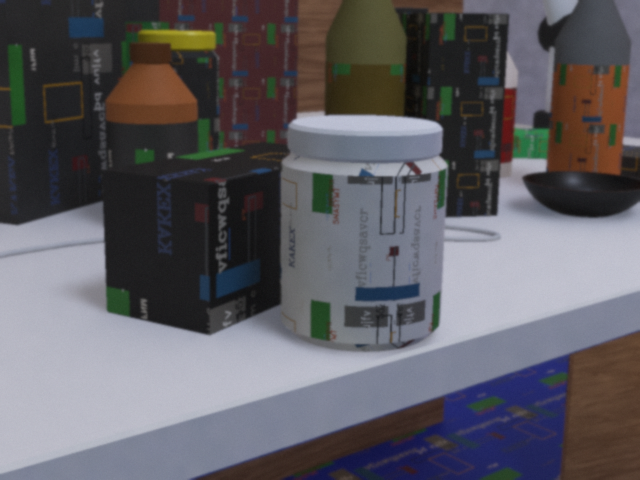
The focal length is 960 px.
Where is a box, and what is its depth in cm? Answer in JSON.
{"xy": [195, 237], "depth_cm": 47.7}
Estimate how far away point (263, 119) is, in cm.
102.6
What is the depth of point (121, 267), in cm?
50.7
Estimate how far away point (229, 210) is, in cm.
48.4
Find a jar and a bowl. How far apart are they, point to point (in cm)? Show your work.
Jar: pixel (362, 231), depth: about 44.6 cm
Bowl: pixel (583, 199), depth: about 76.2 cm
Gap across the image: about 19.2 cm
Depth gap = 76.2 - 44.6 = 31.6 cm
Total distance = sqrt(gap across the image^2 + depth gap^2) = sqrt(19.2^2 + 31.6^2) = 37.0 cm
